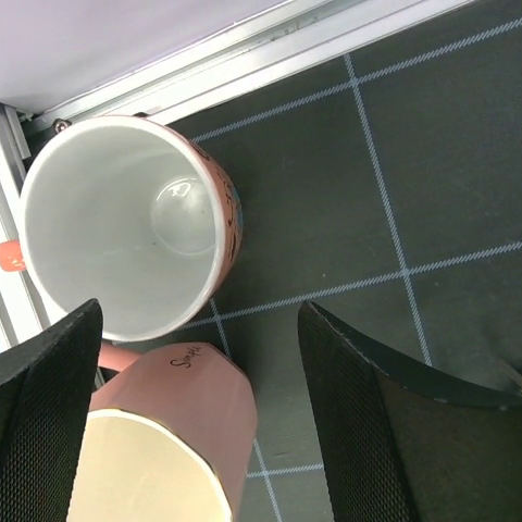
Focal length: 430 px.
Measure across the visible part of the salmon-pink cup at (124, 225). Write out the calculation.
True span ≈ 8.1 cm
Endpoints: (29, 171), (221, 281)
Span in pixels = √((221 - 29)² + (281 - 171)²) = 221 px
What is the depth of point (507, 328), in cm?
21.8
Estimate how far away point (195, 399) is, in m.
0.177
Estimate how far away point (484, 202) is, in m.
0.213
